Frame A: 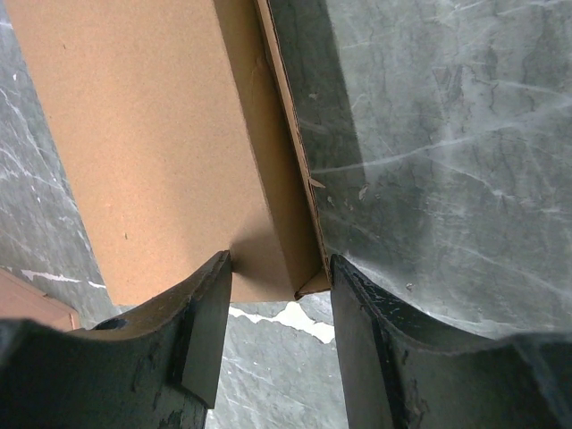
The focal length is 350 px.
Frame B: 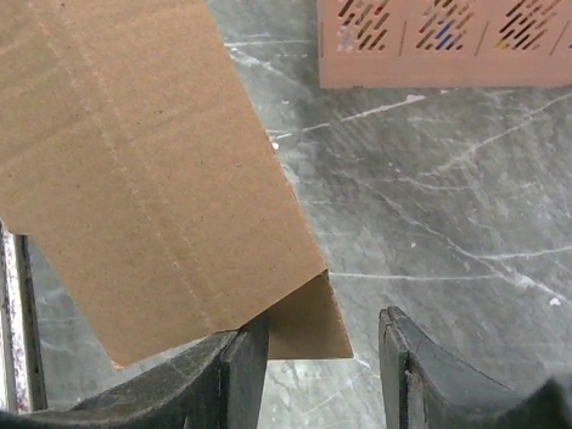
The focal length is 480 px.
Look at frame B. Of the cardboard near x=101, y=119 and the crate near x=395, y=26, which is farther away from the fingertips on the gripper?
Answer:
crate
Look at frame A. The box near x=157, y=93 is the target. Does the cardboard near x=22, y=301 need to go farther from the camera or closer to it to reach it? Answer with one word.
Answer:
closer
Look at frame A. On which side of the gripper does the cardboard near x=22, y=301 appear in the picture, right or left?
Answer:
left
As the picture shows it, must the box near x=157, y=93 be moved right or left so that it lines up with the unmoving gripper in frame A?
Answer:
right
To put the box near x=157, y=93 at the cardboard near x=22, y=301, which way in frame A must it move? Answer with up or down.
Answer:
down
